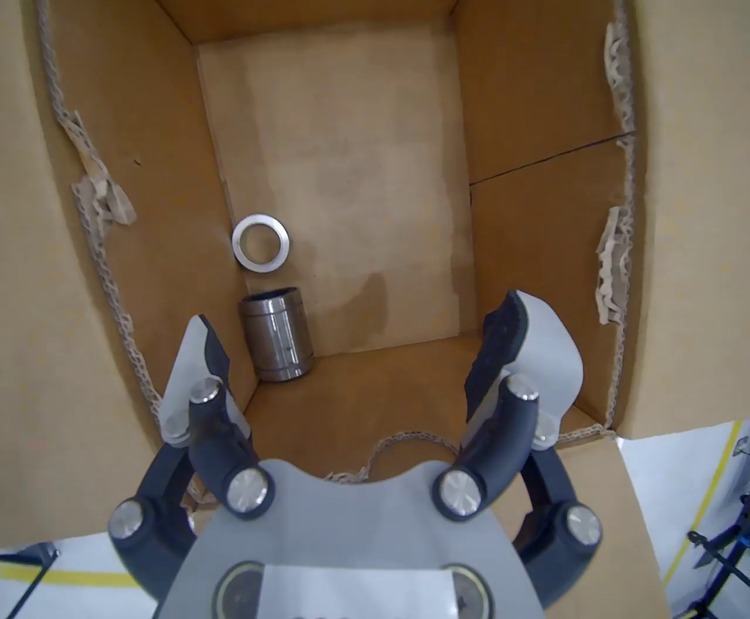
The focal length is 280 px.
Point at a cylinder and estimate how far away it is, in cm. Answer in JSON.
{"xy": [274, 321], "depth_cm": 22.0}
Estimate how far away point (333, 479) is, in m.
0.143
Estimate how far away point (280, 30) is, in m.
0.213
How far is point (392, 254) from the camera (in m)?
0.264
